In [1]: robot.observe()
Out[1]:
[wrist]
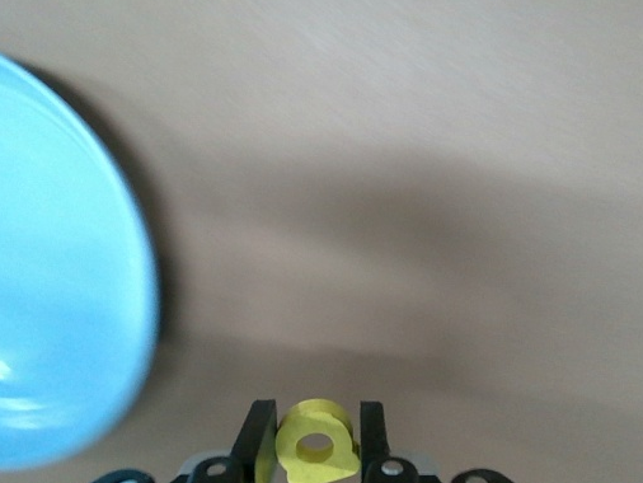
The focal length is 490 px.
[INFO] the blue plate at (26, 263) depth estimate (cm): 23.6
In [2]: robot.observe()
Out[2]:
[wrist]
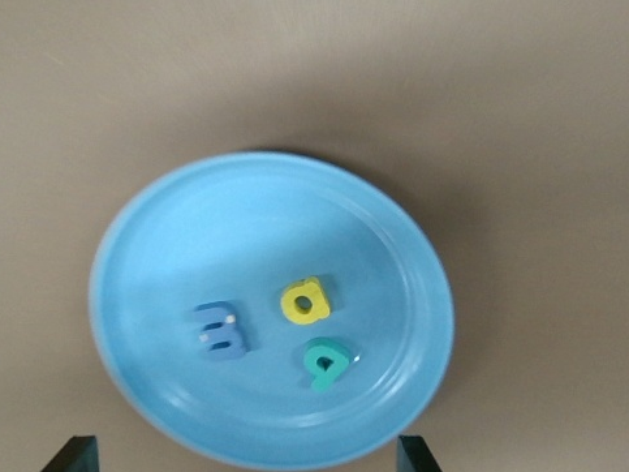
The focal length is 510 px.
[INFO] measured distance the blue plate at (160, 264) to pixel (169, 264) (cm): 0.5
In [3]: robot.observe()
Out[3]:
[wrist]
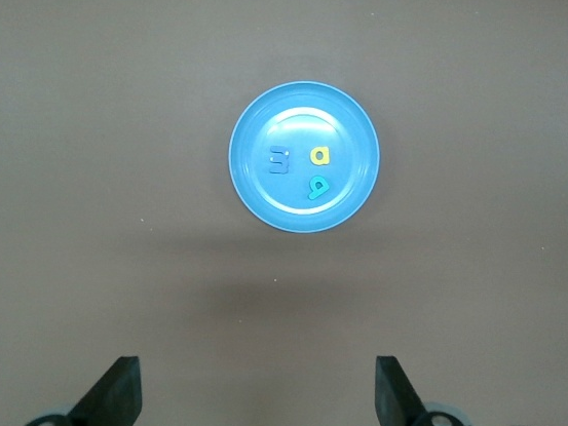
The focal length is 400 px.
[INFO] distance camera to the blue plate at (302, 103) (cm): 52.7
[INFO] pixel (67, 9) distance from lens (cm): 51.4
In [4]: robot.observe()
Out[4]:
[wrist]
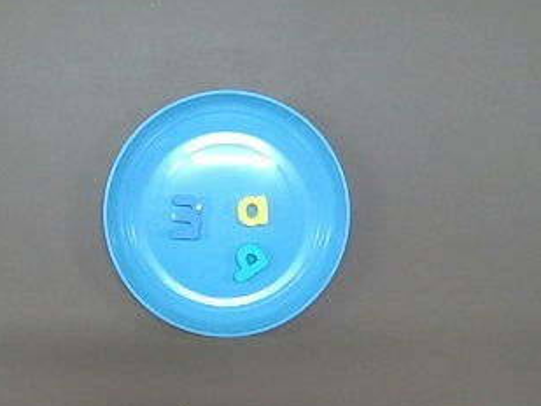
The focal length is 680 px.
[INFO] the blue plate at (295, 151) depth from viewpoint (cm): 56.8
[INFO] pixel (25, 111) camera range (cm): 55.1
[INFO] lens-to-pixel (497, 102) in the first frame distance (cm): 19.4
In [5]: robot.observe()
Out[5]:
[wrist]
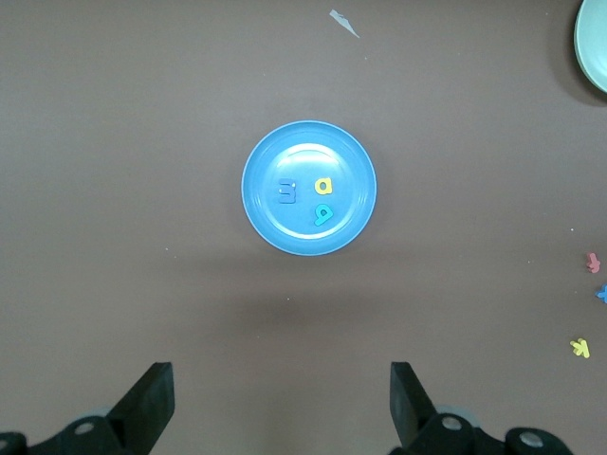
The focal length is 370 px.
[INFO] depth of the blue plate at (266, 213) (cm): 55.9
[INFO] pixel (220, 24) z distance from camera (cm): 52.7
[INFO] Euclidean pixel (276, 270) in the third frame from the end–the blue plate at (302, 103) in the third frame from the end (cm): 23.5
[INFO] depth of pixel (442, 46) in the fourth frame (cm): 59.3
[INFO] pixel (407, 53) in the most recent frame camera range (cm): 53.7
